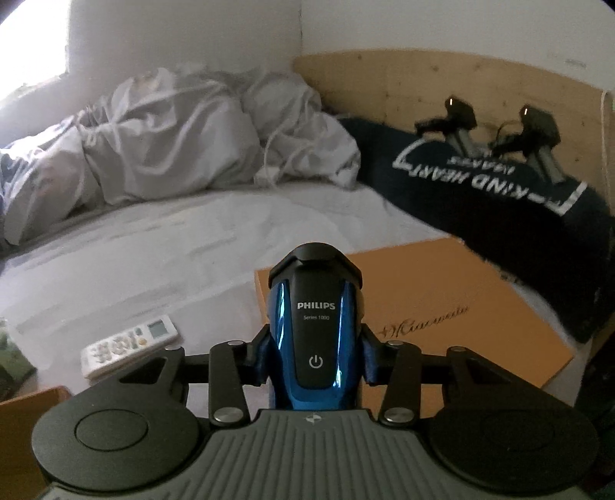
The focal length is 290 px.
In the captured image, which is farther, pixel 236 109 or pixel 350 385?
pixel 236 109

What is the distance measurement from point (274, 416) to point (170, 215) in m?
0.593

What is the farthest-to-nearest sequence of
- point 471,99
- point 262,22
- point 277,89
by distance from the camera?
point 262,22
point 277,89
point 471,99

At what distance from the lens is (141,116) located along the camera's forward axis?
65.7 centimetres

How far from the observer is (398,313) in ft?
0.869

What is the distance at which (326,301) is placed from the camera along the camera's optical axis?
0.413ft

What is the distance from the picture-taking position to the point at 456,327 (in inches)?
9.69

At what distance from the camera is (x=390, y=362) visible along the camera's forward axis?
0.100 meters

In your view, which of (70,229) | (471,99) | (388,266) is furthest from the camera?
(471,99)

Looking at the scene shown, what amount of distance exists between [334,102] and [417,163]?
2.148ft

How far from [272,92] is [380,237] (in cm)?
68.1

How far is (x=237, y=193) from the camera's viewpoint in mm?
645

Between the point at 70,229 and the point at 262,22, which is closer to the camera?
the point at 70,229

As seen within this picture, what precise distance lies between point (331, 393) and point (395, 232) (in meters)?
0.427

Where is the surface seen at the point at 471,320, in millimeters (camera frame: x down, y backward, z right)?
(70, -253, 167)

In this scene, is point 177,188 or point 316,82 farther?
point 316,82

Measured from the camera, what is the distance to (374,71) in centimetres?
87.2

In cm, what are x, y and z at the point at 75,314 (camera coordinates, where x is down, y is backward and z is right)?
(8.8, -31.2, -34.2)

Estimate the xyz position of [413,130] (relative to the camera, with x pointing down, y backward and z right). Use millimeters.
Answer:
(-397, -843, 343)

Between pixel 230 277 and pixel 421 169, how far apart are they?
0.454m

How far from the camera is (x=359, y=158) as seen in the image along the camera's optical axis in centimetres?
70.5

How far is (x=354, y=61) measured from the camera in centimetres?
92.5

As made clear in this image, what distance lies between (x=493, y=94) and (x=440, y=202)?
1.407 feet
